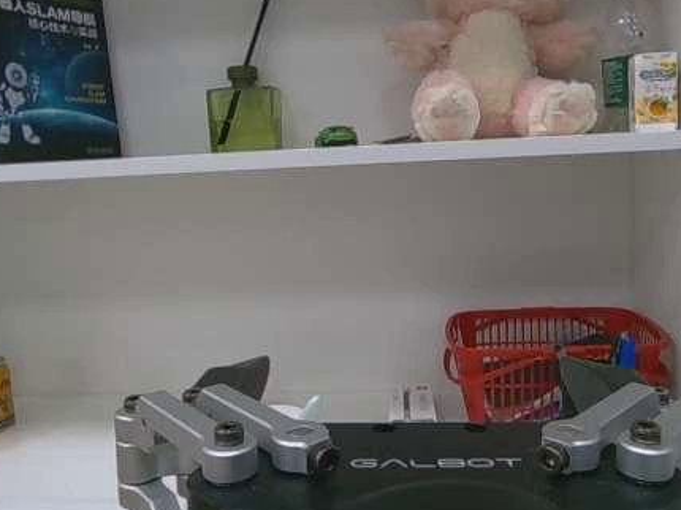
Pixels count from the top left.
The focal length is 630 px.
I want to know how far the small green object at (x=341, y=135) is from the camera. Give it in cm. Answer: It's about 67.1 centimeters away.
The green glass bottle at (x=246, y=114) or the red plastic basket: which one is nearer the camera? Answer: It looks like the red plastic basket is nearer.
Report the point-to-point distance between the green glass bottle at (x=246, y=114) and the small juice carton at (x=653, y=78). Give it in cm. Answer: The distance is about 50.2 centimeters.
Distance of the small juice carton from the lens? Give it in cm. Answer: Looks like 63.0 centimeters.
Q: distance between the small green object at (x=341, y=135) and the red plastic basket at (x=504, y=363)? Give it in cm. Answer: My estimate is 31.3 centimeters.
